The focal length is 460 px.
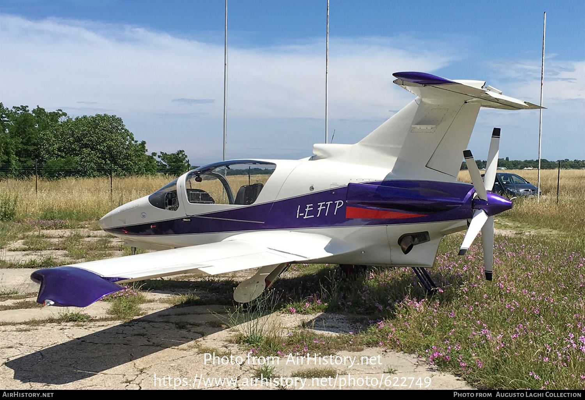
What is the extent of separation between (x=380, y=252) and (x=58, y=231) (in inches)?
499

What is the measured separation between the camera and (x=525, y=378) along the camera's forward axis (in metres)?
4.40

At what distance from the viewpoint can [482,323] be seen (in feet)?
19.3

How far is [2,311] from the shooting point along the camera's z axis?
7.36 meters

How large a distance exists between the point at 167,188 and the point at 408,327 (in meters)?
5.20

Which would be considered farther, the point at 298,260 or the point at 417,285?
the point at 417,285

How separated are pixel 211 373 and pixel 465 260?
599 centimetres

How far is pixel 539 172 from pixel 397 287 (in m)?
16.8

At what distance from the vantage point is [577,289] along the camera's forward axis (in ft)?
24.0

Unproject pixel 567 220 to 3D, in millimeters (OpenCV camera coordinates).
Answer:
(9339, 683, 15789)

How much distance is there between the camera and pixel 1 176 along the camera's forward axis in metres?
35.4

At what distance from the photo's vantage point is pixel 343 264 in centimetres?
880

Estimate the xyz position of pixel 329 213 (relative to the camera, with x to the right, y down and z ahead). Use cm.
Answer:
(59, 21, 730)

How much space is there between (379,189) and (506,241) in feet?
20.6

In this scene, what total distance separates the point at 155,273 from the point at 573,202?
61.0 feet

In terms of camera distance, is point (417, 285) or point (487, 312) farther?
point (417, 285)

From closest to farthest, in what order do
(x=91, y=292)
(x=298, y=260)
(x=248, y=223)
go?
(x=91, y=292) → (x=298, y=260) → (x=248, y=223)

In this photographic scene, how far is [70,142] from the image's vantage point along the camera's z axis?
44.6 metres

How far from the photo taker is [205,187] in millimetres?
8523

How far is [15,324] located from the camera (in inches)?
264

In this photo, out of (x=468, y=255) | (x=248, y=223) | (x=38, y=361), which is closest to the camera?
(x=38, y=361)

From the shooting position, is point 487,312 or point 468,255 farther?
point 468,255

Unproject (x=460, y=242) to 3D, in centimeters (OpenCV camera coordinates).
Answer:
(412, 105, 1137)
